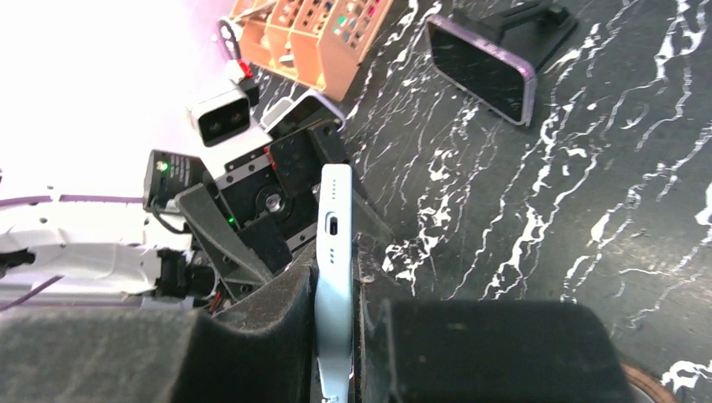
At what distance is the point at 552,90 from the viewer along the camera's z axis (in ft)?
1.267

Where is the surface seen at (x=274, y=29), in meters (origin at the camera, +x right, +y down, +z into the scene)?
(-0.138, -0.294, 0.607)

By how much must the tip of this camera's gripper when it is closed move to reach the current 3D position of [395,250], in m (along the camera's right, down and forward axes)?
(0.057, 0.040, 0.318)

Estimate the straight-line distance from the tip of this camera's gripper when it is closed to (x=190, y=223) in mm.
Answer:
161

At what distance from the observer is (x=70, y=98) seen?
678 millimetres

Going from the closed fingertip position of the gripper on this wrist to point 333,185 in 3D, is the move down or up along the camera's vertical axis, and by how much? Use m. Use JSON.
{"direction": "up", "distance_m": 0.025}

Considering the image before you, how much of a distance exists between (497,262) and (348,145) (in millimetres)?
285

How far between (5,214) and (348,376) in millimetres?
399

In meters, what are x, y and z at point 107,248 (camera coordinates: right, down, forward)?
(-0.344, 0.059, 0.497)

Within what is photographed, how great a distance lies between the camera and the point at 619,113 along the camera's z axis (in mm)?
342

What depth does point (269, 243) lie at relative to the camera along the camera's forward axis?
307 mm

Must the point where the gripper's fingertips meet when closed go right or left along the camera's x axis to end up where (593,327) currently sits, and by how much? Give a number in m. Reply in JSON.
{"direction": "right", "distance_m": 0.030}

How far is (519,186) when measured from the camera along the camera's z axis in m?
0.387

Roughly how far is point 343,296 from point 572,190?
1.065 feet

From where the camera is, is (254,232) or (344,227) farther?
(254,232)

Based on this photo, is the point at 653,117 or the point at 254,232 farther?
the point at 653,117

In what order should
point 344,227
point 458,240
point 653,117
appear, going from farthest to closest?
point 458,240
point 653,117
point 344,227

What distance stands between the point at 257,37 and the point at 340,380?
27.69 inches

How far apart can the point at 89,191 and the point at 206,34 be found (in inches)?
20.83

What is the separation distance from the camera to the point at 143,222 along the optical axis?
38.7 cm

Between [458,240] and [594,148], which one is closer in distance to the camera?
[594,148]

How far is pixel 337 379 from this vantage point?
11.7 centimetres

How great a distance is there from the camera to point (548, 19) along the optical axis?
39.4 centimetres

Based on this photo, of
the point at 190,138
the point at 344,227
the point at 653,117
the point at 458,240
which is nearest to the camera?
the point at 344,227

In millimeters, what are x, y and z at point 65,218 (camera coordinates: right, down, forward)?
(-289, 13, 357)

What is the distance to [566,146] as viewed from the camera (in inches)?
14.38

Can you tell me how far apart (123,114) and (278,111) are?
33.2 cm
